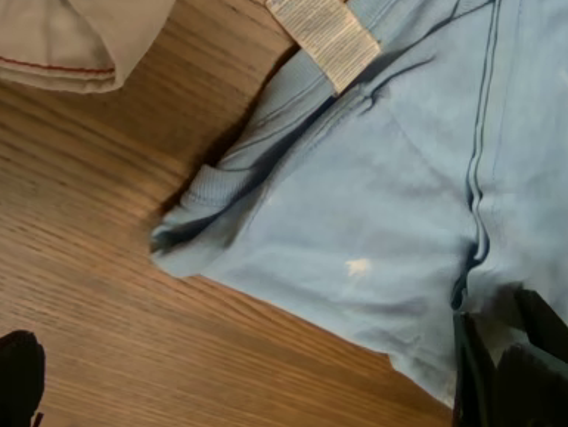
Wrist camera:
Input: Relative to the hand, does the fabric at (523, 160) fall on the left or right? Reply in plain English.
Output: Compared with the jaws, the fabric at (523, 160) is off to the right.
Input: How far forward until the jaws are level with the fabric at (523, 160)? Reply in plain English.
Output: For the fingertips to be even with the fabric at (523, 160), the arm must advance 15.5 cm.
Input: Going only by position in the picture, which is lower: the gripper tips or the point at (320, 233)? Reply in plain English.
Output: In the picture, the gripper tips appear lower than the point at (320, 233).
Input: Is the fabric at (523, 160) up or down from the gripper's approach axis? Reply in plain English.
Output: To aim directly at the fabric at (523, 160), the end effector must shift, in its own frame, down.
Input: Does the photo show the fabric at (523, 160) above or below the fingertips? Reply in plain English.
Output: The fabric at (523, 160) appears above the fingertips in the photo.
